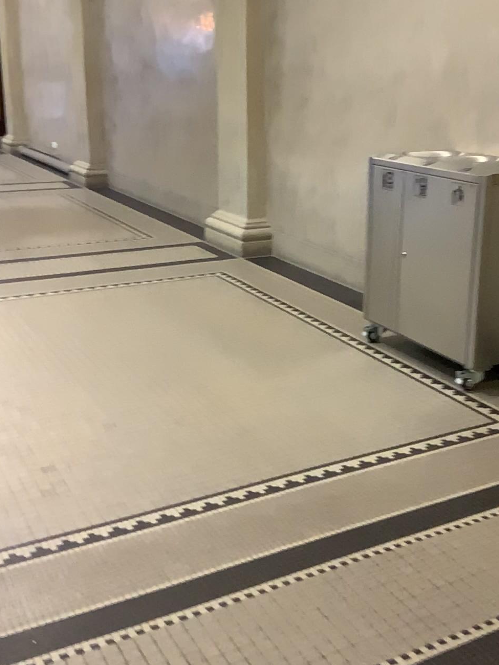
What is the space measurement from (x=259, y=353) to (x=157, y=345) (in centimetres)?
56

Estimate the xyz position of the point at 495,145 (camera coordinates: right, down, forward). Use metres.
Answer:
(1.28, -0.97, 4.23)

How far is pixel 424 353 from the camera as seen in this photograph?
4.35 m

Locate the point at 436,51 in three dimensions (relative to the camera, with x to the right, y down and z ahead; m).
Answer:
(1.04, -1.56, 4.51)

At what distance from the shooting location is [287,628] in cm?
228

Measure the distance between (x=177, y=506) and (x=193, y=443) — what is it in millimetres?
479

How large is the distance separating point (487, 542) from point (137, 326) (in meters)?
2.63

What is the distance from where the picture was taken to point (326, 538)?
2699 mm

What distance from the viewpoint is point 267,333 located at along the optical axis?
4.64 meters

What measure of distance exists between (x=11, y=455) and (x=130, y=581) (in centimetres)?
99

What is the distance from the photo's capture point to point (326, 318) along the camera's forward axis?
496 cm

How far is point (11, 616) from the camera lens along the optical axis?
2339 mm

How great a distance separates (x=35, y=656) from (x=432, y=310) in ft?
8.54

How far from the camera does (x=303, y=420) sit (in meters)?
3.55

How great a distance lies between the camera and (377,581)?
2.47 m

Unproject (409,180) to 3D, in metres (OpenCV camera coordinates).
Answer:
(0.79, -0.76, 4.09)

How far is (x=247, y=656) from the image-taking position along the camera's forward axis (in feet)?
7.14
